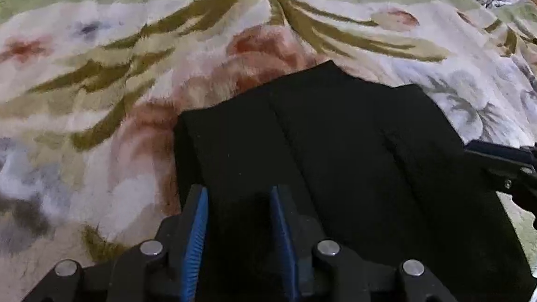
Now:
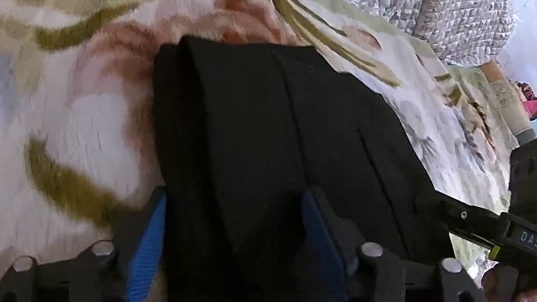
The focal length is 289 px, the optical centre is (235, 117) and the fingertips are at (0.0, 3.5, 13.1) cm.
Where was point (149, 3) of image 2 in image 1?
[164, 75]
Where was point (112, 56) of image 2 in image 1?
[140, 138]
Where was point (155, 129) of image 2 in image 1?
[182, 197]
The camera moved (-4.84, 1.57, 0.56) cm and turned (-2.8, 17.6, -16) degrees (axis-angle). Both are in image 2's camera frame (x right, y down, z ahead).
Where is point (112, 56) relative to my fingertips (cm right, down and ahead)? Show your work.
Same point in image 1: (140, 138)
Lens distortion: large, but it mostly cancels out here
With the camera's turn undone = (140, 138) rotated by (2.8, -17.6, 16) degrees = (27, 81)
Shift in x = 27 − 112 = -85 px
Pixels from centre = 27 − 235 = -208 px
Depth = (focal length × move right − pixels from centre × move ahead) ÷ shift = (289 × (-4.84) − (-208) × 0.56) ÷ (-85) = (-1398.76 − (-116.48)) ÷ (-85) = -1282.28 ÷ (-85) = 15.1 cm
Right of the camera ≈ -7.0 cm
Down from the camera ≈ -3.5 cm
From the fingertips = (right, down, depth) − fingertips = (-7.0, -3.5, 15.1) − (0.0, 3.5, 13.1) = (-7.0, -7.0, 2.0) cm
Between the fingers? no
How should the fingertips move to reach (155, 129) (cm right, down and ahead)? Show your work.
Same point in image 1: (182, 197)
Lens distortion: small
With the camera's turn undone = (182, 197) rotated by (2.8, -17.6, 16) degrees = (62, 158)
Shift in x = 62 − 155 = -93 px
Pixels from centre = 62 − 235 = -173 px
Depth = (focal length × move right − pixels from centre × move ahead) ÷ shift = (289 × (-4.84) − (-173) × 0.56) ÷ (-93) = (-1398.76 − (-96.88)) ÷ (-93) = -1301.88 ÷ (-93) = 14.0 cm
Right of the camera = (x − centre x) × depth ÷ focal length = (155 − 235) × 14.0 ÷ 289 = -3.9 cm
Down from the camera = (y − centre y) × depth ÷ focal length = (129 − 117) × 14.0 ÷ 289 = 0.6 cm
From the fingertips = (right, down, depth) − fingertips = (-3.9, 0.6, 14.0) − (0.0, 3.5, 13.1) = (-3.9, -2.9, 0.9) cm
Between the fingers? no
